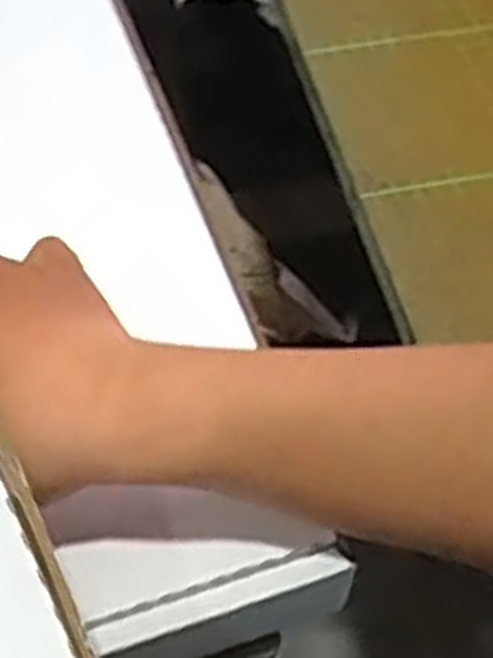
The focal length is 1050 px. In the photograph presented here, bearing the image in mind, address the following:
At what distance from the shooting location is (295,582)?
1.136 ft

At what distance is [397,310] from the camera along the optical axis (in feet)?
1.587

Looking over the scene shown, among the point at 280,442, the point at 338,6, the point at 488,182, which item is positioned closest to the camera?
the point at 280,442

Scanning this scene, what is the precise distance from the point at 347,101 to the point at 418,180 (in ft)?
0.190

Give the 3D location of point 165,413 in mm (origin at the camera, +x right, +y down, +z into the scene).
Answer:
(-24, 24, 308)

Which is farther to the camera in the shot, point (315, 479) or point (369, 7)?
point (369, 7)

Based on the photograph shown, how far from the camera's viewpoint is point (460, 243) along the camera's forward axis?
496mm

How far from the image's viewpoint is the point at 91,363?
31.9cm

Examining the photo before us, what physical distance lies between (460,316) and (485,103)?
0.456 ft

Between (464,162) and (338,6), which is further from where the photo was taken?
(338,6)

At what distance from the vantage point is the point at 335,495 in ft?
1.033

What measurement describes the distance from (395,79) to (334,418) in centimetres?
29.4

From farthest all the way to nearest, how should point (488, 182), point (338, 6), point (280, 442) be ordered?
point (338, 6), point (488, 182), point (280, 442)

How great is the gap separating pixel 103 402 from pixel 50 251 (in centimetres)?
9.4

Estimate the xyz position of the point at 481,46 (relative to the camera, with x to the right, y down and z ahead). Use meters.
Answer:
(0.129, -0.155, 0.573)

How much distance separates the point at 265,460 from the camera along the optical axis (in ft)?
1.019

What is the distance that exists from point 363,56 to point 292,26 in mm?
47

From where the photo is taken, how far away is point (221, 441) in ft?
1.012

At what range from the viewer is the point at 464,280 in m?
0.485

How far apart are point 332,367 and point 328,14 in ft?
1.096

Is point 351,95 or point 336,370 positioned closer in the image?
point 336,370

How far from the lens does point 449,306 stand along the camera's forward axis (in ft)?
1.561

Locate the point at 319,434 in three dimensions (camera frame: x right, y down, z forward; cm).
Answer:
(2.1, 3.1, 31.1)
